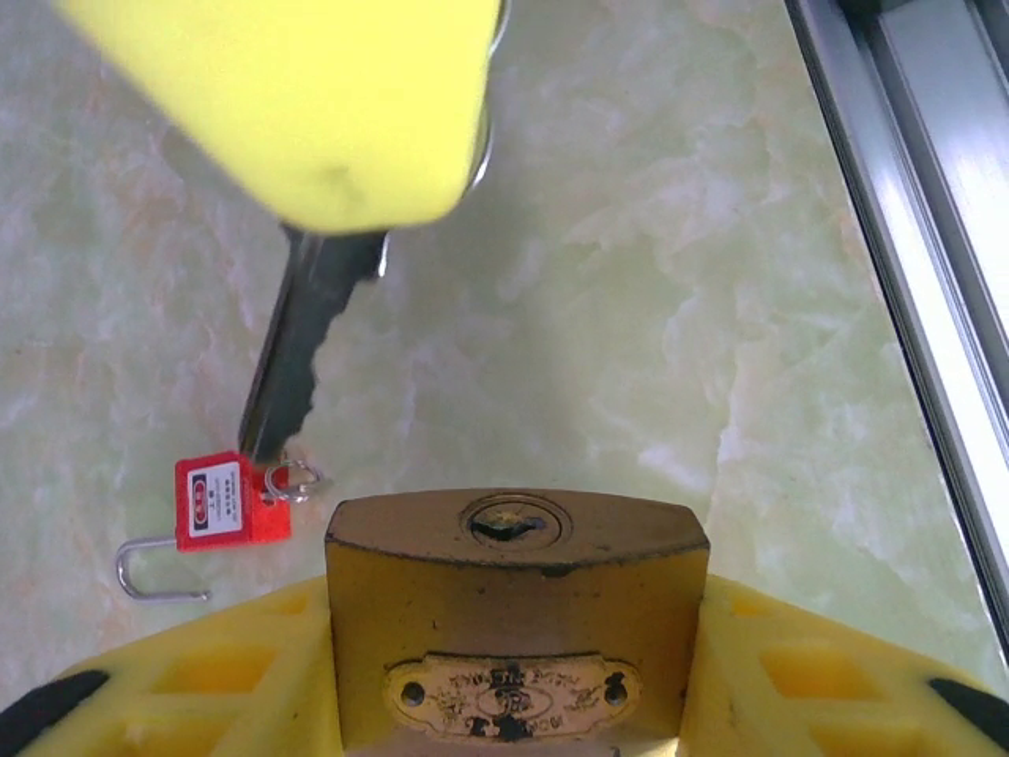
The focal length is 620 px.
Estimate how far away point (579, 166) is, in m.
0.230
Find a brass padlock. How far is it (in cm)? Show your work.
Position in the image: (524, 619)
Endpoints: (333, 623), (696, 623)
Size in pixels = 696 - 333 = 363 px
Real size ≈ 4.6 cm
Distance = focal length * real size / size in pixels = 620 * 4.6 / 363 = 7.9 cm
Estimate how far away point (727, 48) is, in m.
0.213
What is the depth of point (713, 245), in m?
0.206
